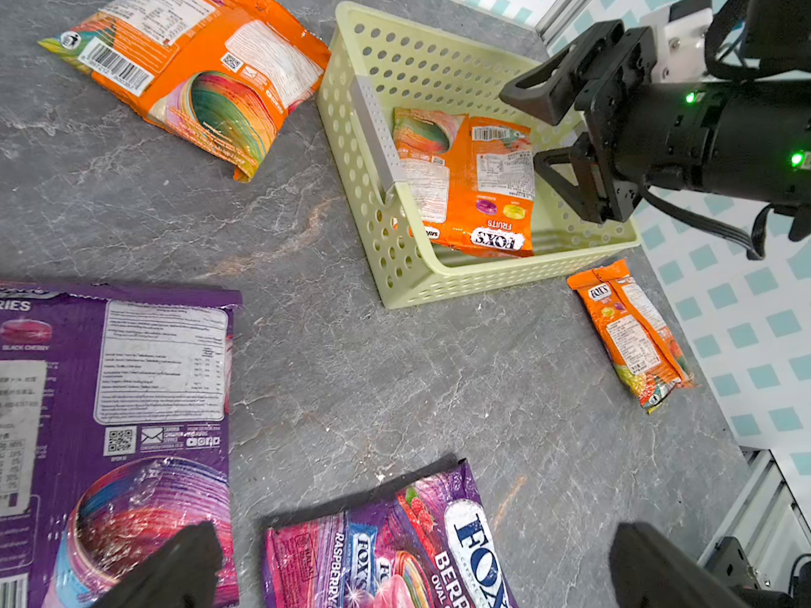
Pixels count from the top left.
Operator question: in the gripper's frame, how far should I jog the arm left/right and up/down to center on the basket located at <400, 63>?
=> Left: 7 mm and up: 109 mm.
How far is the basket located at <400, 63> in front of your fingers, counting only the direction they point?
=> Roughly 358 mm.
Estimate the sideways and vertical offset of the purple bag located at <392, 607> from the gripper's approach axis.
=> Left: 9 mm and down: 151 mm.
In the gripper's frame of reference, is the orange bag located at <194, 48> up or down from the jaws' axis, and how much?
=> Up: 113 mm.
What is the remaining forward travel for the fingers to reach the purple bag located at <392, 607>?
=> Roughly 75 mm.
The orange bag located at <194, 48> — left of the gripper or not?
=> Yes.
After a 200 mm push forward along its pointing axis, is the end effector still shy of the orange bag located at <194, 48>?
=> Yes.
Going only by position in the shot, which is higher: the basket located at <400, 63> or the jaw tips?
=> The basket located at <400, 63>.
